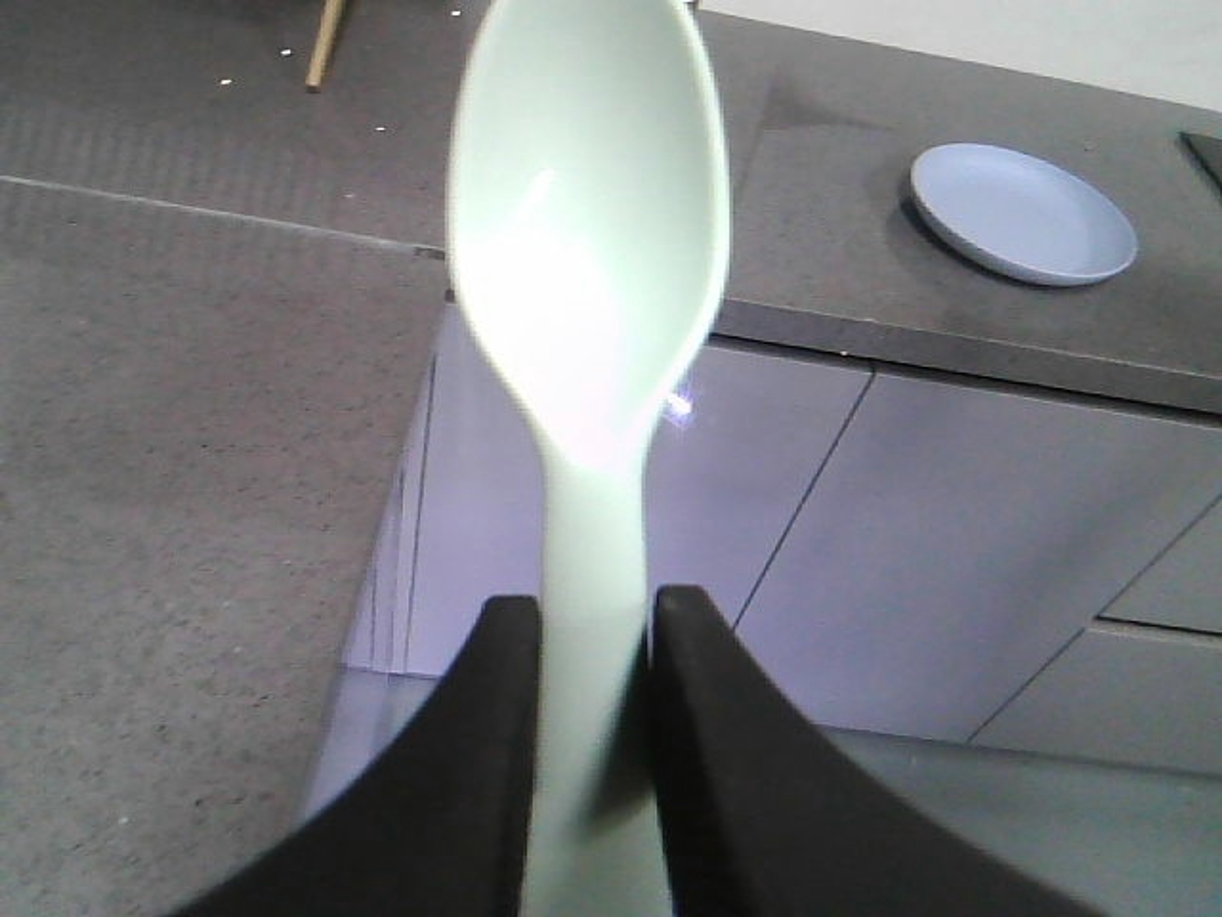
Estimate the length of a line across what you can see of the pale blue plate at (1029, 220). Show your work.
Actual size ≈ 22.7 cm
Endpoints: (910, 180), (1136, 256)
Size in pixels = sqrt((1136 - 910)^2 + (256 - 180)^2) = 238 px
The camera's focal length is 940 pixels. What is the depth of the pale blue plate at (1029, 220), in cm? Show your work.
Depth = focal length * actual size / size in pixels = 940 * 22.7 / 238 = 89.7 cm
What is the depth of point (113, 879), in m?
0.43
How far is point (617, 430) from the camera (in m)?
0.13
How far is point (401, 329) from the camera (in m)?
0.71
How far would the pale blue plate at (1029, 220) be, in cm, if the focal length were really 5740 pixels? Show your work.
Depth = focal length * actual size / size in pixels = 5740 * 22.7 / 238 = 547.5 cm
